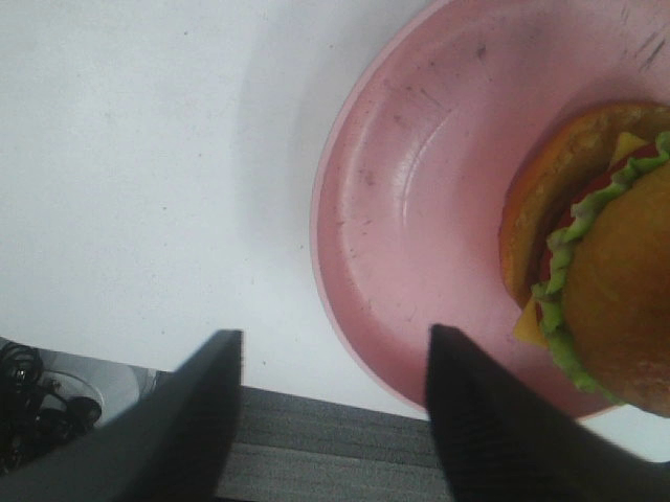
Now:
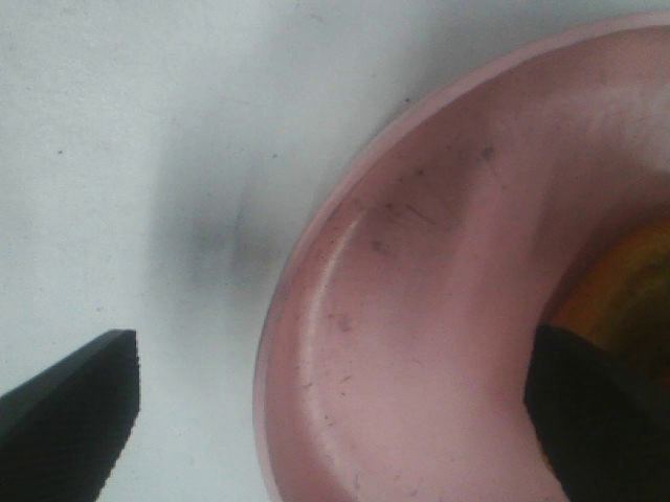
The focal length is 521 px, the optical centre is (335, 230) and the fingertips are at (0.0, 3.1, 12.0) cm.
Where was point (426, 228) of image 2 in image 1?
[434, 108]
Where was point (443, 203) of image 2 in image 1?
[447, 89]
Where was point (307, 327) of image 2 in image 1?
[344, 177]
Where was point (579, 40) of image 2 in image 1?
out of view
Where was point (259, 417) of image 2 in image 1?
[313, 241]
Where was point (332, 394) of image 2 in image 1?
[357, 233]
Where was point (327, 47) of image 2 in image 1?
out of view
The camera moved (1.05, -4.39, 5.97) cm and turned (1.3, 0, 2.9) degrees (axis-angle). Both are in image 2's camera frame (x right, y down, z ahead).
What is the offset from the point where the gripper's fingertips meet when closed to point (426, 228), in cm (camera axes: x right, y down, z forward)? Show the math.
Match in image 1: (434, 108)
Lens distortion: small
Without the rotation = (434, 108) rotated by (-1.3, 0, -2.9) degrees = (428, 116)
Shift in y = 116 - 228 = -112 px
Pixels from centre = 116 - 230 = -114 px
Depth = (focal length * move down - pixels from centre * move ahead) / shift = (521 * (-4.39) - (-114) * 5.97) / (-112) = (-2287.19 - (-680.58)) / (-112) = -1606.61 / (-112) = 14.3 cm
Right of the camera = (x - centre x) * depth / focal length = (426 - 335) * 14.3 / 521 = 2.5 cm
Down from the camera = (y - centre y) * depth / focal length = (228 - 230) * 14.3 / 521 = -0.1 cm
From the fingertips = (right, down, depth) - fingertips = (2.5, -0.1, 14.3) - (0.0, 3.1, 12.0) = (2.5, -3.2, 2.3) cm
If I closed now, would that point be between the fingertips? no
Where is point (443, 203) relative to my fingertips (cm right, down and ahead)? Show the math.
Match in image 1: (447, 89)
Lens distortion: small
Without the rotation = (447, 89) rotated by (-1.3, 0, -2.9) degrees = (439, 96)
Shift in y = 96 - 203 = -107 px
Pixels from centre = 96 - 230 = -134 px
Depth = (focal length * move down - pixels from centre * move ahead) / shift = (521 * (-4.39) - (-134) * 5.97) / (-107) = (-2287.19 - (-799.98)) / (-107) = -1487.21 / (-107) = 13.9 cm
Right of the camera = (x - centre x) * depth / focal length = (443 - 335) * 13.9 / 521 = 2.9 cm
Down from the camera = (y - centre y) * depth / focal length = (203 - 230) * 13.9 / 521 = -0.7 cm
From the fingertips = (right, down, depth) - fingertips = (2.9, -0.7, 13.9) - (0.0, 3.1, 12.0) = (2.9, -3.8, 1.9) cm
If I closed now, would that point be between the fingertips? no
